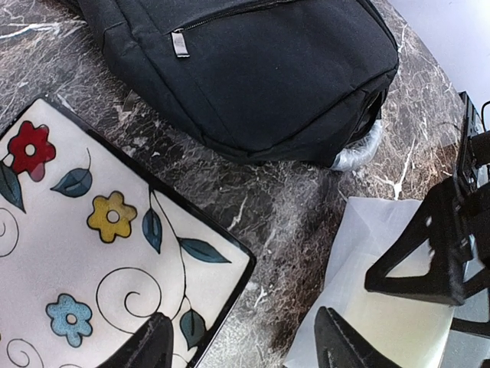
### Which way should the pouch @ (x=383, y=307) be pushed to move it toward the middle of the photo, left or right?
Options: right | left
left

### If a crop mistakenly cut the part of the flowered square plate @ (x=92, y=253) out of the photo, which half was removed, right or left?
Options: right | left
left

